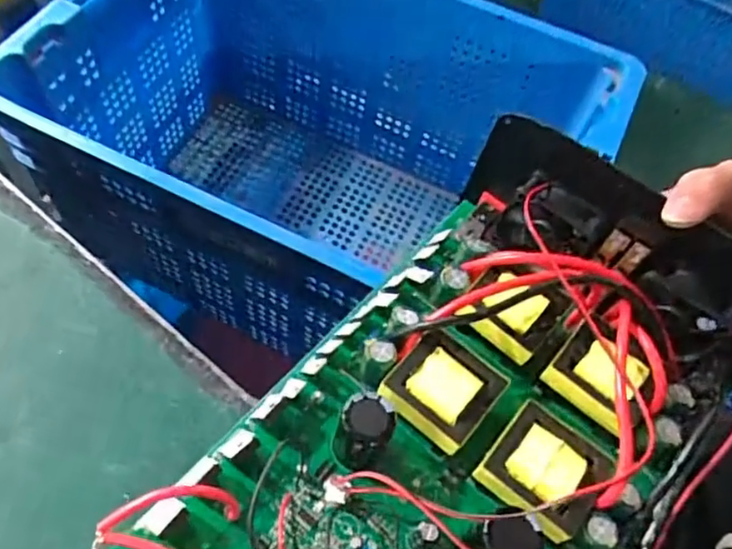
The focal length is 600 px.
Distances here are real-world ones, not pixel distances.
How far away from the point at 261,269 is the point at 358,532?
350mm

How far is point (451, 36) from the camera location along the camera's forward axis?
0.737 meters

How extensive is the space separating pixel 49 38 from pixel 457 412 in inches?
22.47

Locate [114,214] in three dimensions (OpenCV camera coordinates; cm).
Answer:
(-28.2, -6.7, 65.0)

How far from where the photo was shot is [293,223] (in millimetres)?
903

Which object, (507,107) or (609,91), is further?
(507,107)

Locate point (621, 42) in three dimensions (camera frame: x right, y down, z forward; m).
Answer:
(0.612, -0.558, 1.516)

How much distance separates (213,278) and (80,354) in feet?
1.232

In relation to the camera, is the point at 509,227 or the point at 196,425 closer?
the point at 196,425

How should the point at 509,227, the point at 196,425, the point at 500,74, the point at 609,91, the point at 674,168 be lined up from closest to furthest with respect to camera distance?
the point at 196,425
the point at 509,227
the point at 609,91
the point at 500,74
the point at 674,168

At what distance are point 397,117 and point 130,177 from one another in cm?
46.1

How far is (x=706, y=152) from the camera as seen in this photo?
1.737 metres

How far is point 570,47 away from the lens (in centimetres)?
70.3

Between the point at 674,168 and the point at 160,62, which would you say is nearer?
the point at 160,62

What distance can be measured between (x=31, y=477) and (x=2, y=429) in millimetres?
29

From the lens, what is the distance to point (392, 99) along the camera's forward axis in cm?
87.1

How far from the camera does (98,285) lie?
321 mm

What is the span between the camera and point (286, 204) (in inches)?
35.92

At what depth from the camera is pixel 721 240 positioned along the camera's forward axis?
12.11 inches

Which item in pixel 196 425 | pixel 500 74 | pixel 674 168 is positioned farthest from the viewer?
pixel 674 168

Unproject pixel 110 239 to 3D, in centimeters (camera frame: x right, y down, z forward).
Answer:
(-31.6, -4.3, 71.6)

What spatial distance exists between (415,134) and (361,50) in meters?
0.148

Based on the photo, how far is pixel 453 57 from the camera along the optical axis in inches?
30.32
